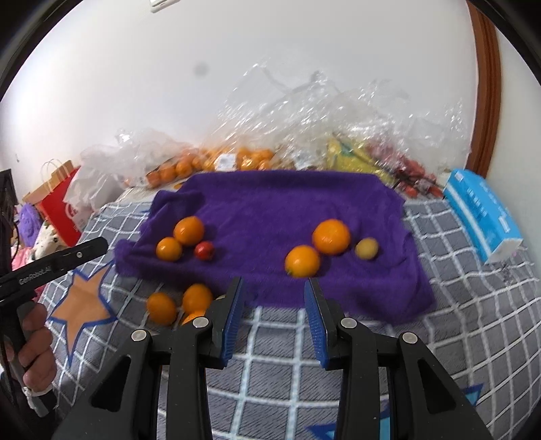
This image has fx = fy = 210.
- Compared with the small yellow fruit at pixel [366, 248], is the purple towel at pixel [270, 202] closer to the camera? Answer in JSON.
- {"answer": false}
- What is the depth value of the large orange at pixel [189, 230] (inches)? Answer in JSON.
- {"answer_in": 10.0}
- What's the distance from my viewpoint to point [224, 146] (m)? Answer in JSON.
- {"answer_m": 0.409}
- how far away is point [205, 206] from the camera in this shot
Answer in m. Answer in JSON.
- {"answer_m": 0.335}
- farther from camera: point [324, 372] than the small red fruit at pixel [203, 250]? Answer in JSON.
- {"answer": false}
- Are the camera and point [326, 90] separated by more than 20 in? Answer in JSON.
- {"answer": false}
